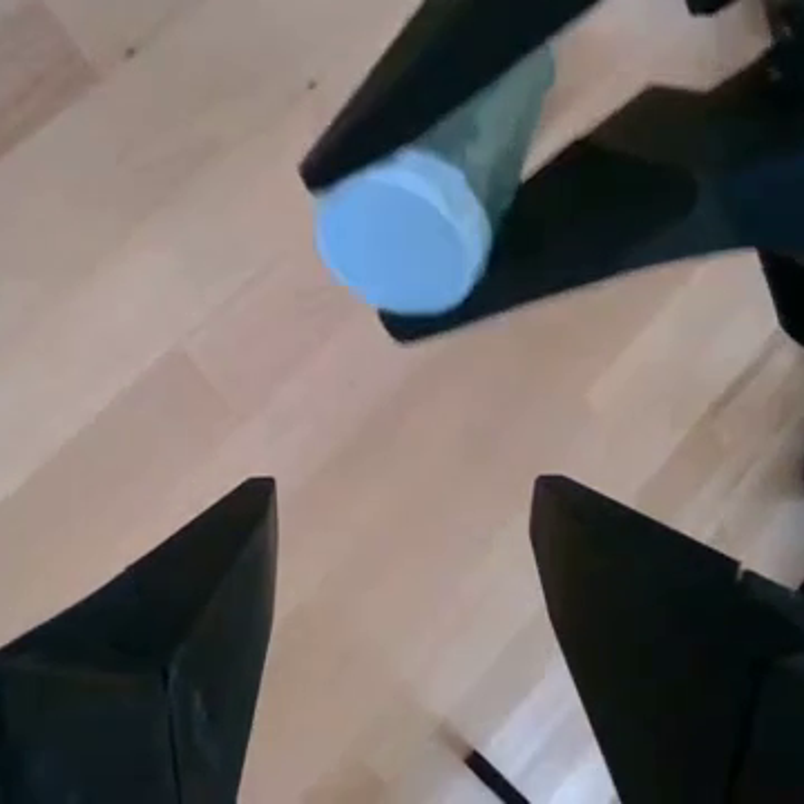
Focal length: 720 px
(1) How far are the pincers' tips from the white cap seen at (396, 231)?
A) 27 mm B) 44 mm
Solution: B) 44 mm
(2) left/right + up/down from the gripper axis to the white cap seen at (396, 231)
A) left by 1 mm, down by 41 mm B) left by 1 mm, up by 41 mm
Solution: B) left by 1 mm, up by 41 mm
